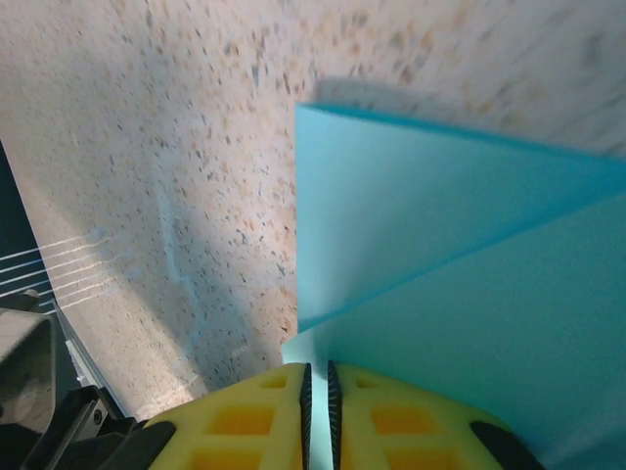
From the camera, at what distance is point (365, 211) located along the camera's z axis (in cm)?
7.1

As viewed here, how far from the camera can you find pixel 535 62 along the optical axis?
49 mm

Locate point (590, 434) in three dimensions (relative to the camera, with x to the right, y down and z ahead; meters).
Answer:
(0.039, 0.028, 0.054)

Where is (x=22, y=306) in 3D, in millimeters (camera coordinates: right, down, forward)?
(-82, 19, 107)

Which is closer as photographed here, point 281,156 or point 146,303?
point 281,156

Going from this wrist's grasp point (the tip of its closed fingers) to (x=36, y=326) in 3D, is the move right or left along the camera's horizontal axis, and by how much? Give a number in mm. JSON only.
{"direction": "left", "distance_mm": 74}

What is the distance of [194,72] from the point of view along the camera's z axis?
0.351ft

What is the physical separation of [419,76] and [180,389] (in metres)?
0.217

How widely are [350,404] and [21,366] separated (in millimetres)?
85

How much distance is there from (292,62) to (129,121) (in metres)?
0.102

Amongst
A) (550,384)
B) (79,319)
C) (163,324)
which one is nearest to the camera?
(550,384)

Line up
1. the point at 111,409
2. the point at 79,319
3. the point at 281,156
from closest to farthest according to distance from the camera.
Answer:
1. the point at 281,156
2. the point at 111,409
3. the point at 79,319

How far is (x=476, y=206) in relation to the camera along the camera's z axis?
0.182ft

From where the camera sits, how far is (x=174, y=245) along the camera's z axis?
0.517 ft

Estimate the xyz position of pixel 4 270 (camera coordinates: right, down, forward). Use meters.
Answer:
(-0.442, 0.045, 0.540)

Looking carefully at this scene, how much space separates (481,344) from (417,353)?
13 millimetres

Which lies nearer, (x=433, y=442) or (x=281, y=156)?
(x=433, y=442)

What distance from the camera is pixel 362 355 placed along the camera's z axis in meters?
0.082

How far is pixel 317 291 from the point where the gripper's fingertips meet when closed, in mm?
23

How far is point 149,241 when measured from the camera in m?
0.180

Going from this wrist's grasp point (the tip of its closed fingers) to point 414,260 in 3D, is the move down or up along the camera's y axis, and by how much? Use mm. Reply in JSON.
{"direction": "up", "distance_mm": 31}

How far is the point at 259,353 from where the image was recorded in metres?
0.132

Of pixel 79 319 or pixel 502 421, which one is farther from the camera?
pixel 79 319

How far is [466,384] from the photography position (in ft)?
0.213

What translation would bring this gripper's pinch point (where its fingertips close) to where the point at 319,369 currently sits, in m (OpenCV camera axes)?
(0.000, -0.002, 0.002)

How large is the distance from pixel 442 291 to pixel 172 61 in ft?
0.336

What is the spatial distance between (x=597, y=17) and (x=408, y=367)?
60 mm
